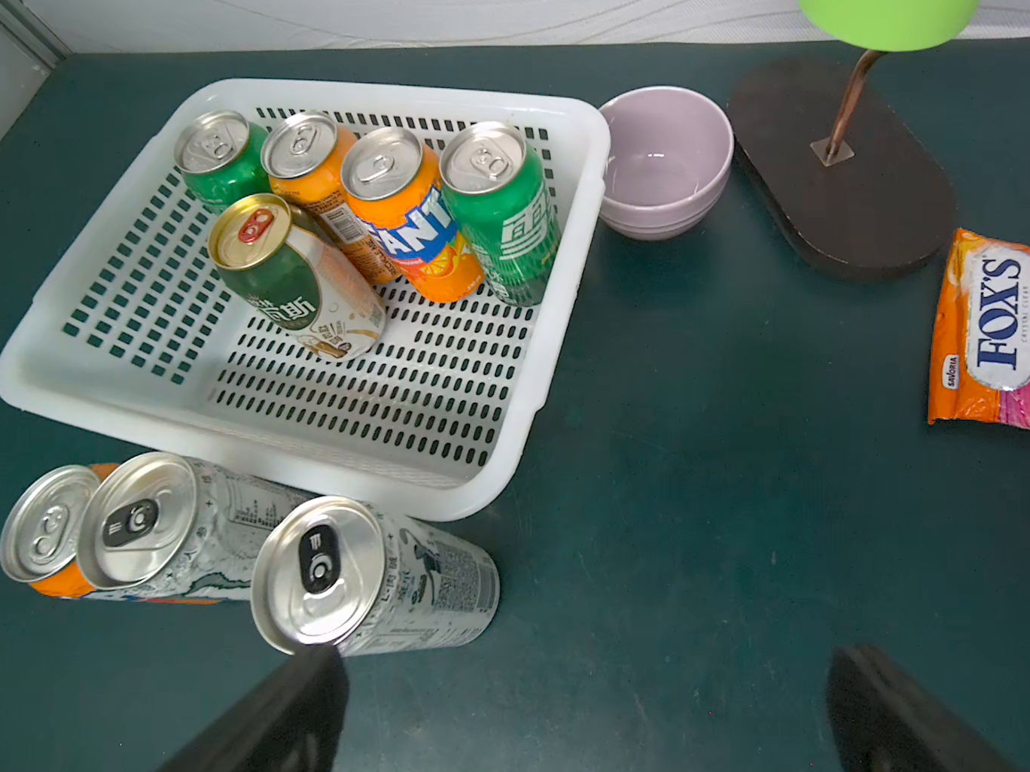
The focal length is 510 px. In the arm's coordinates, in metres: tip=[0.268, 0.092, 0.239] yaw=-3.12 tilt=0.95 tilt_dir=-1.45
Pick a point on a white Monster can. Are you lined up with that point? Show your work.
White Monster can: at (367, 580)
Going straight down, the gripper lands at: (628, 674)
Offset right in the image ≈ -0.091 m
Offset up in the image ≈ 0.028 m
Image right, in the arm's axes = (cos(yaw), sin(yaw)) = (cos(-3.12), sin(-3.12)) = (-1.000, -0.022)
Image up, in the arm's axes = (-sin(yaw), cos(yaw)) = (0.022, -1.000)
Move = offset right × image right + offset up × image up = -0.091 × (-1.000, -0.022) + 0.028 × (0.022, -1.000) = (0.092, -0.026) m
Goal = tip + move = (0.268, 0.092) + (0.092, -0.026) = (0.360, 0.066) m
Distance to move = √(0.092² + (-0.026)²) = 0.096 m
Lined up (within 0.02 m)? 0.096 ≥ 0.02, so no
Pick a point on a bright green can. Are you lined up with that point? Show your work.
Bright green can: at (493, 179)
Going straight down, the gripper lands at: (628, 674)
Offset right in the image ≈ -0.067 m
Offset up in the image ≈ 0.245 m
Image right, in the arm's axes = (cos(yaw), sin(yaw)) = (cos(-3.12), sin(-3.12)) = (-1.000, -0.022)
Image up, in the arm's axes = (-sin(yaw), cos(yaw)) = (0.022, -1.000)
Move = offset right × image right + offset up × image up = -0.067 × (-1.000, -0.022) + 0.245 × (0.022, -1.000) = (0.072, -0.244) m
Goal = tip + move = (0.268, 0.092) + (0.072, -0.244) = (0.340, -0.152) m
Distance to move = √(0.072² + (-0.244)²) = 0.254 m
Lined up (within 0.02 m)? 0.254 ≥ 0.02, so no
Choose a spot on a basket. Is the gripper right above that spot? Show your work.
Basket: at (141, 354)
Going straight down, the gripper lands at: (628, 674)
Offset right in the image ≈ -0.348 m
Offset up in the image ≈ 0.190 m
Image right, in the arm's axes = (cos(yaw), sin(yaw)) = (cos(-3.12), sin(-3.12)) = (-1.000, -0.022)
Image up, in the arm's axes = (-sin(yaw), cos(yaw)) = (0.022, -1.000)
Move = offset right × image right + offset up × image up = -0.348 × (-1.000, -0.022) + 0.190 × (0.022, -1.000) = (0.352, -0.182) m
Goal = tip + move = (0.268, 0.092) + (0.352, -0.182) = (0.620, -0.090) m
Distance to move = √(0.352² + (-0.182)²) = 0.396 m
Lined up (within 0.02 m)? 0.396 ≥ 0.02, so no
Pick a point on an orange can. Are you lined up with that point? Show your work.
Orange can: at (392, 166)
Going straight down, the gripper lands at: (628, 674)
Offset right in the image ≈ -0.133 m
Offset up in the image ≈ 0.263 m
Image right, in the arm's axes = (cos(yaw), sin(yaw)) = (cos(-3.12), sin(-3.12)) = (-1.000, -0.022)
Image up, in the arm's axes = (-sin(yaw), cos(yaw)) = (0.022, -1.000)
Move = offset right × image right + offset up × image up = -0.133 × (-1.000, -0.022) + 0.263 × (0.022, -1.000) = (0.139, -0.260) m
Goal = tip + move = (0.268, 0.092) + (0.139, -0.260) = (0.407, -0.168) m
Distance to move = √(0.139² + (-0.260)²) = 0.295 m
Lined up (within 0.02 m)? 0.295 ≥ 0.02, so no
